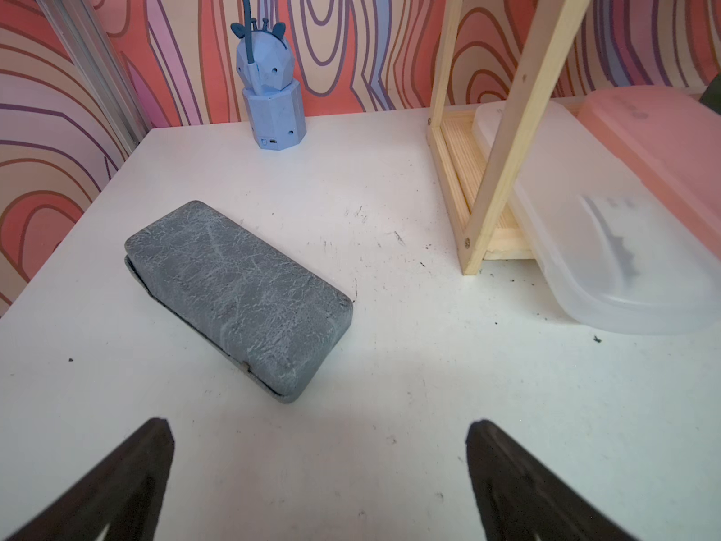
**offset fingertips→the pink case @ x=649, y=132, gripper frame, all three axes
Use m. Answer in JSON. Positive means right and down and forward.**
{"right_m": 0.243, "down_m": -0.070, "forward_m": 0.179}

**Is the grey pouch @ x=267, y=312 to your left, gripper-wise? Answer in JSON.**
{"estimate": true}

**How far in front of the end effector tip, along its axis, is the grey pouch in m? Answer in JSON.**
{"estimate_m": 0.082}

